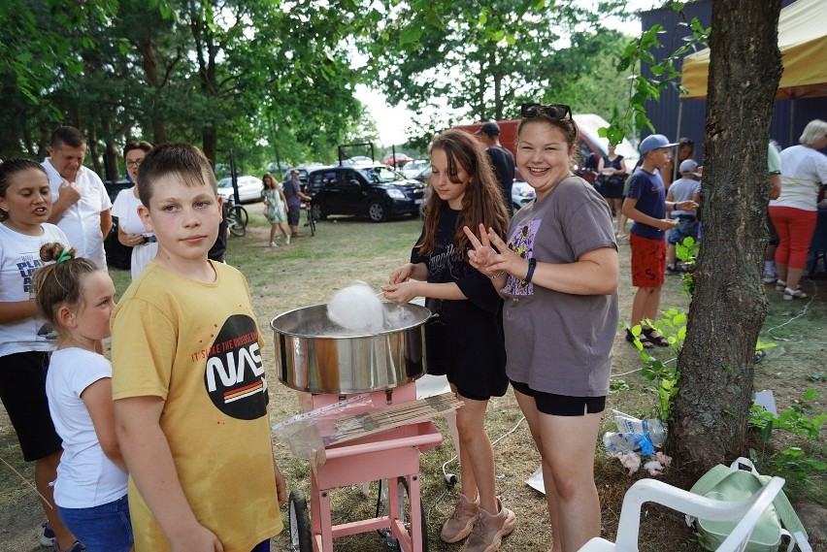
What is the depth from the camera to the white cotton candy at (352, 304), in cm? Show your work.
Opposite edges: (327, 307), (383, 307)
Physical span across the view: about 20.3 cm
Apparent span = 383 - 327 = 56 px
Focal length: about 570 px
Depth = focal length * physical span / apparent span = 570 * 20.3 / 56 = 206.6 cm
